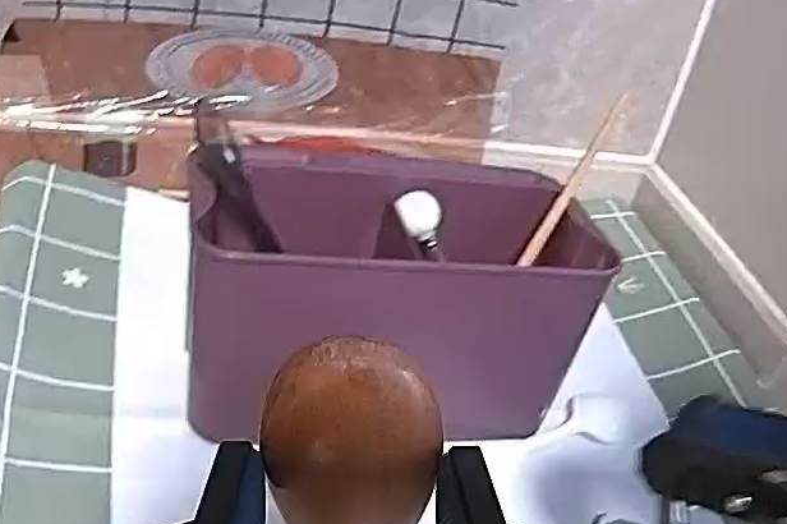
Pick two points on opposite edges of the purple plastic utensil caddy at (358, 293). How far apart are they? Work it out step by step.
Actual size: about 18.0 cm
Edges: (189, 293), (603, 293)
Size in the image = 603 - 189 = 414 px
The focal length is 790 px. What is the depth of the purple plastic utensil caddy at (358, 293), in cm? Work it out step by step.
Distance from the camera = focal length * actual size / size in the image = 790 * 18.0 / 414 = 34.3 cm
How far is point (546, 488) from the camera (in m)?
0.369
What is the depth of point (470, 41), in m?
0.492
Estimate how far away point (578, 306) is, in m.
0.342
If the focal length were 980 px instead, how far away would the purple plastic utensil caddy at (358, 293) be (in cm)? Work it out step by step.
Distance from the camera = focal length * actual size / size in the image = 980 * 18.0 / 414 = 42.6 cm
